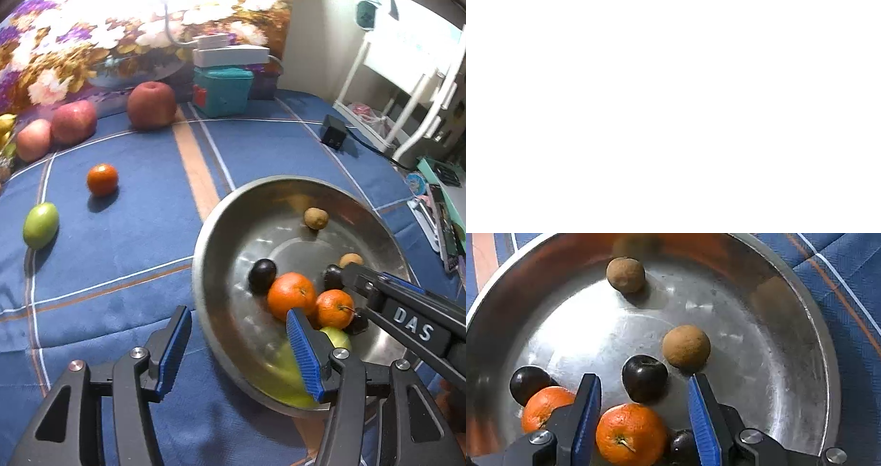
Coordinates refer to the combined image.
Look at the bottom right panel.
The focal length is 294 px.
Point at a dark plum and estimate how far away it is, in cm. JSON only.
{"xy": [644, 378], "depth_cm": 15.2}
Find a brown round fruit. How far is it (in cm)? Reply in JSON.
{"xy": [686, 347], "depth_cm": 15.4}
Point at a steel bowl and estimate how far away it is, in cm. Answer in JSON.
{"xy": [801, 313], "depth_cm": 14.0}
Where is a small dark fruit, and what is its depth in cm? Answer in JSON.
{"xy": [681, 449], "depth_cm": 13.3}
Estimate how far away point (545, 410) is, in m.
0.141
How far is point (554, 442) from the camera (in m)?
0.074
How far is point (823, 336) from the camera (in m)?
0.130
